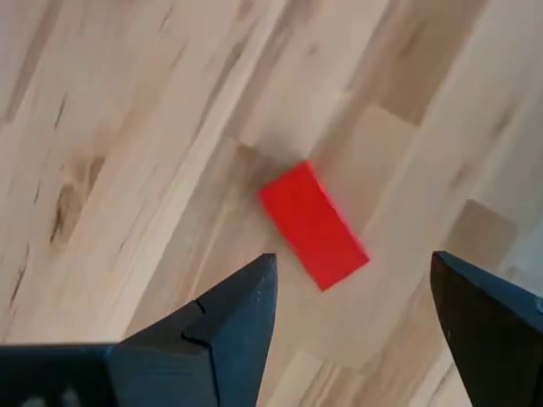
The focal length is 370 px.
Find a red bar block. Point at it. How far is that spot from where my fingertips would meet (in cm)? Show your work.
Where the fingertips would meet: pixel (358, 267), depth: about 10.9 cm
Red bar block: pixel (298, 204), depth: about 18.4 cm
Ahead = object depth - fingertip depth = 18.4 - 10.9 = 7.5 cm
Right of the fingertips: about -2.3 cm
Down from the fingertips: about -1.9 cm
Distance = sqrt(ahead^2 + right^2 + down^2) = sqrt(7.5^2 + (-2.3)^2 + (-1.9)^2) = 8.1 cm
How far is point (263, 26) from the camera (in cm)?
17.4
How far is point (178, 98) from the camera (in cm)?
17.7
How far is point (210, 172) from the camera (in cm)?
18.5
